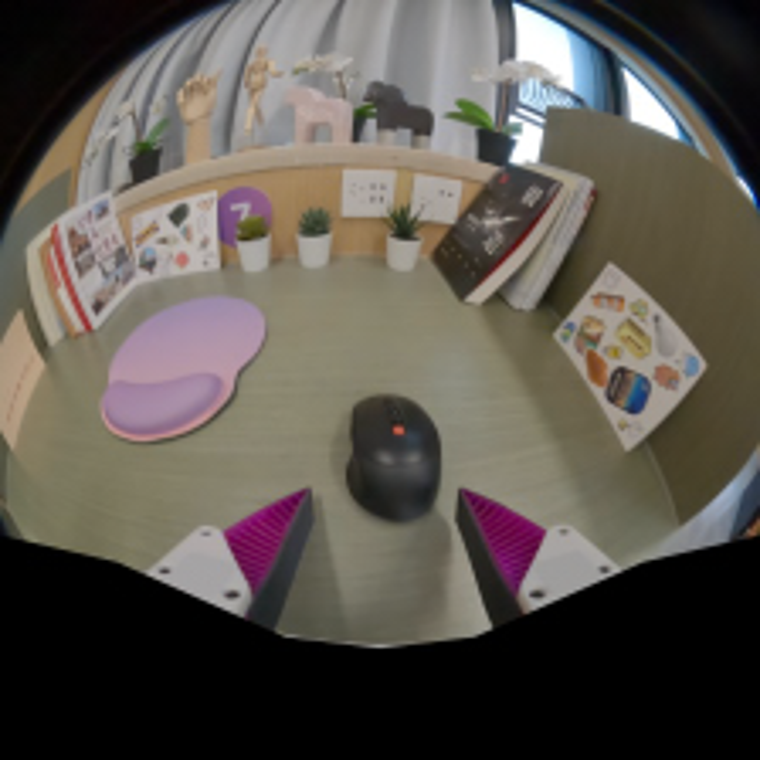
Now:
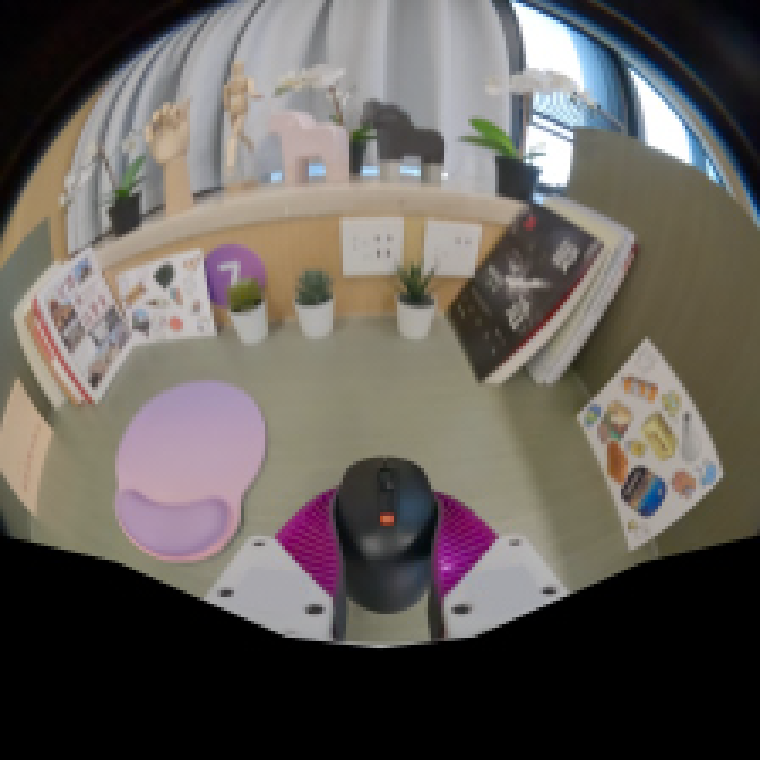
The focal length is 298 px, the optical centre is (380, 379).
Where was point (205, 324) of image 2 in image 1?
[210, 259]
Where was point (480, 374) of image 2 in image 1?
[461, 295]
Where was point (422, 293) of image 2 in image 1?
[409, 230]
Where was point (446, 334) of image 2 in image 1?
[430, 269]
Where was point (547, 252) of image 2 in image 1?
[518, 196]
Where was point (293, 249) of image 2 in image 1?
[299, 192]
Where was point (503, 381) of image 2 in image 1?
[483, 301]
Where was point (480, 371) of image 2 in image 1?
[461, 293]
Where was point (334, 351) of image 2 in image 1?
[329, 276]
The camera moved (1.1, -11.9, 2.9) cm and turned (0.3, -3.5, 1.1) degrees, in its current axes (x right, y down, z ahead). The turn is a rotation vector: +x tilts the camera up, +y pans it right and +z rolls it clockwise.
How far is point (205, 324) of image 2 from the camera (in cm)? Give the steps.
In image 1: (210, 259)
Lens distortion: too large to triangulate
Depth by eye ≈ 43.8 cm
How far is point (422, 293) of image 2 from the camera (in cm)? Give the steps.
In image 1: (409, 230)
Lens distortion: too large to triangulate
Depth by eye ≈ 41.3 cm
